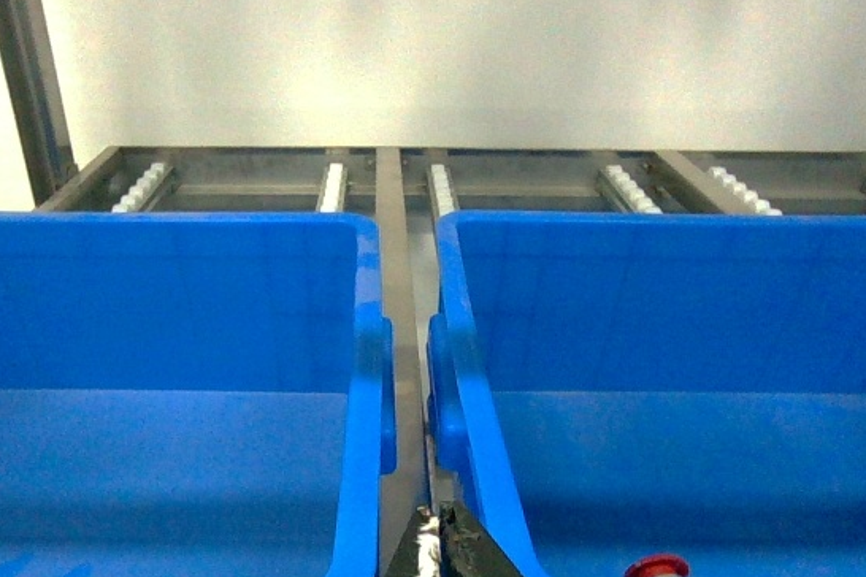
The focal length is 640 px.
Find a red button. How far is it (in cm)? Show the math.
Location: (654, 573)
Opposite edges: (625, 571), (689, 571)
Size in pixels = 689 - 625 = 64 px
Real size ~ 3.9 cm
Distance from the camera = focal length * real size / size in pixels = 640 * 3.9 / 64 = 39.0 cm
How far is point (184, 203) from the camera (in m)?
1.039
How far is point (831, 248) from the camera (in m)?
0.451
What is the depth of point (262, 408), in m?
0.511
